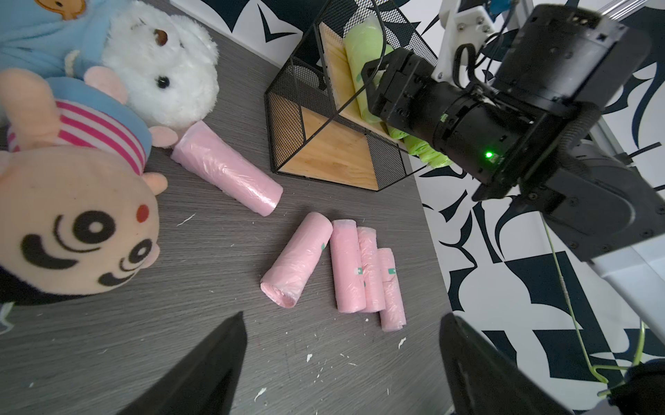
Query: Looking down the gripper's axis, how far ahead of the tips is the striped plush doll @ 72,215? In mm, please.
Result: 65
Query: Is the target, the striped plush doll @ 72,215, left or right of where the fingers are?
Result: left
